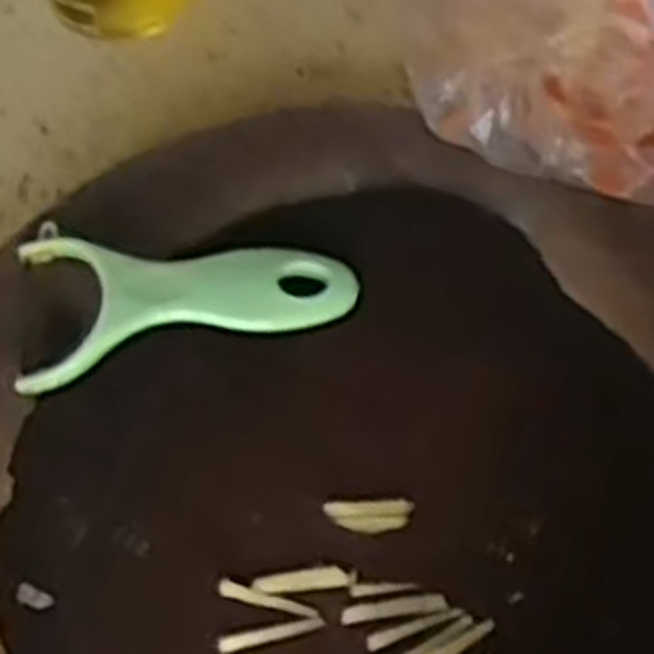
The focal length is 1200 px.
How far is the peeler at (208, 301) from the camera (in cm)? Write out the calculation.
Edge pixels: (24, 266), (354, 272)
True size ~ 12.1 cm
Size in the image = sqrt((354 - 24)**2 + (272 - 266)**2) = 330 px
Depth = focal length * true size / size in the image = 1200 * 12.1 / 330 = 44.0 cm
